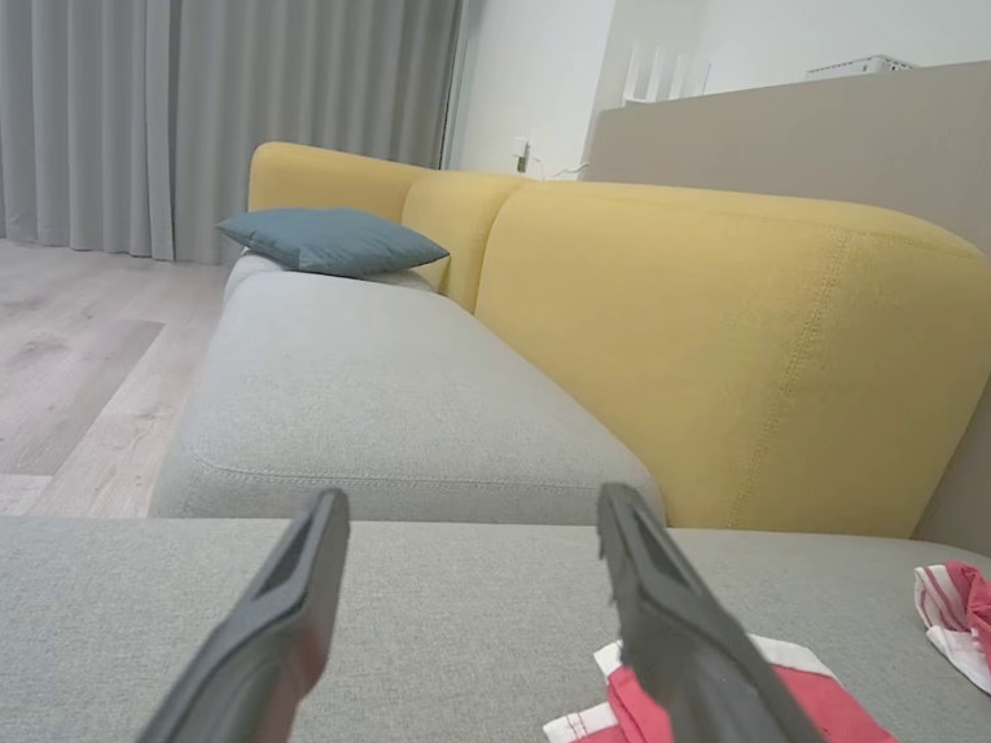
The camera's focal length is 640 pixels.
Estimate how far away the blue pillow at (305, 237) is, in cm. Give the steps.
Actual size ≈ 65.3 cm
Edges: (218, 226), (448, 256)
Size in pixels = √((448 - 218)² + (256 - 226)²) = 232 px
Depth = focal length × actual size / size in pixels = 640 × 65.3 / 232 = 180.1 cm
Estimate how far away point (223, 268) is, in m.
3.489
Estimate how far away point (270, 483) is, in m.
0.601
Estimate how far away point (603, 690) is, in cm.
32.6
